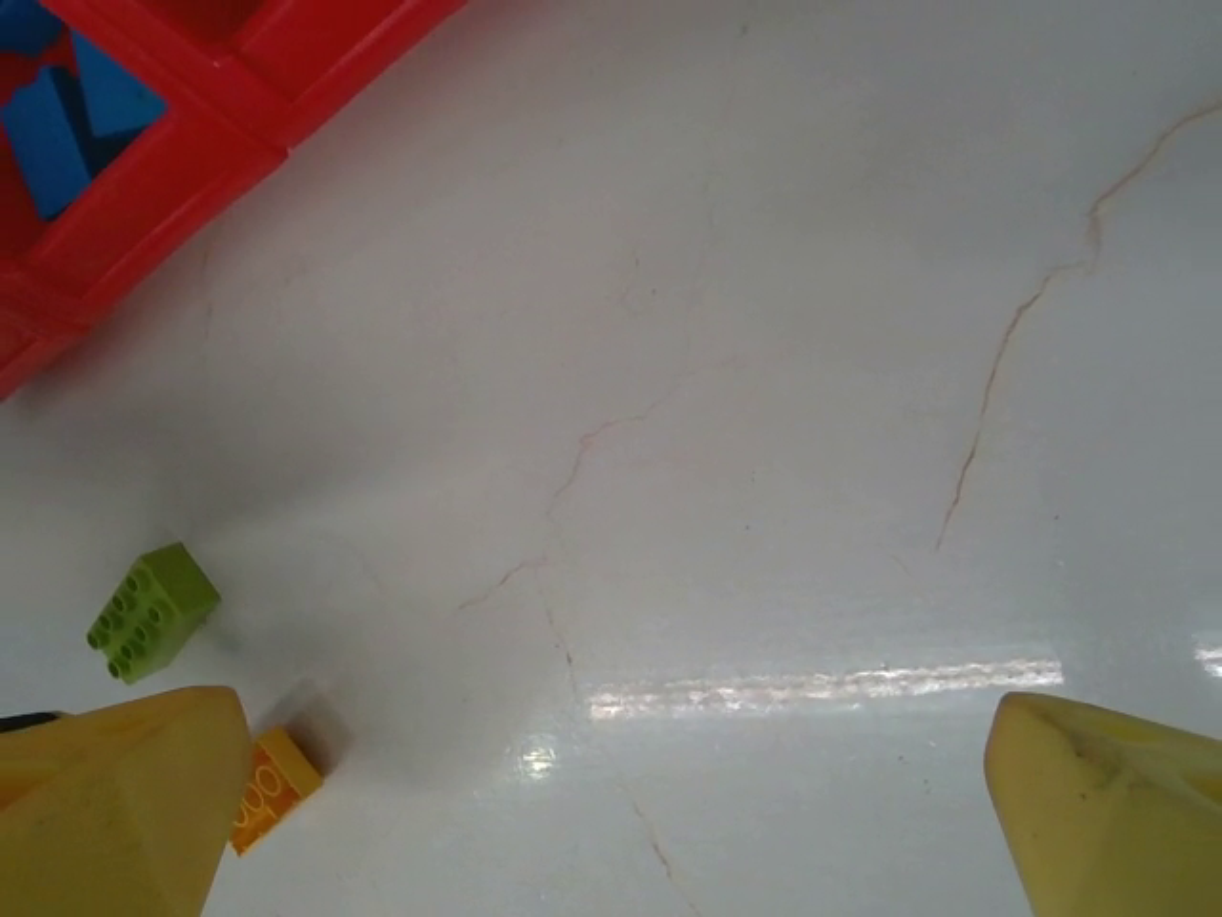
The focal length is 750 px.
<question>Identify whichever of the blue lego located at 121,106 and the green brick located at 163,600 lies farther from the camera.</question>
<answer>the green brick</answer>
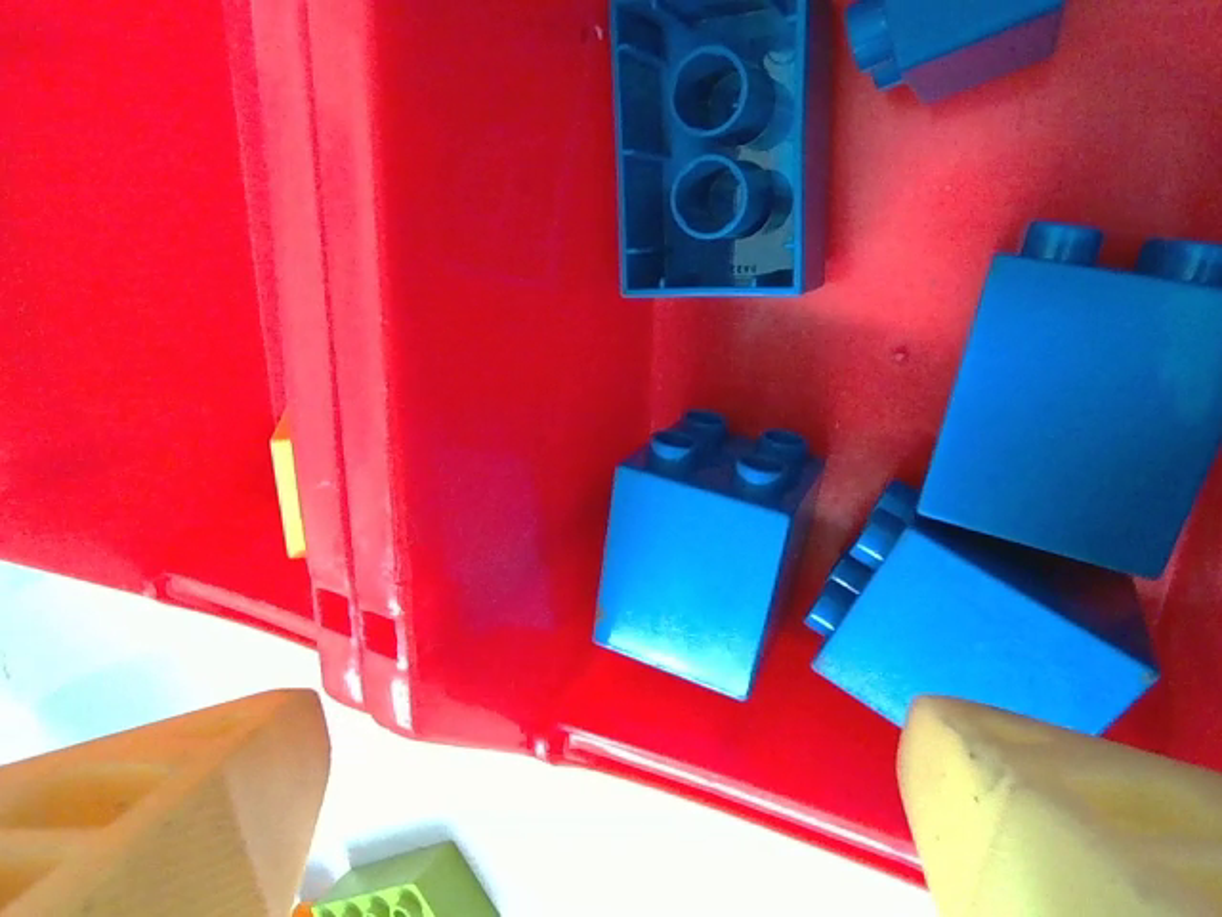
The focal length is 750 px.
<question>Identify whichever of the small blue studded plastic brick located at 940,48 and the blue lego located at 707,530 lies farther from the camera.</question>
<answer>the blue lego</answer>
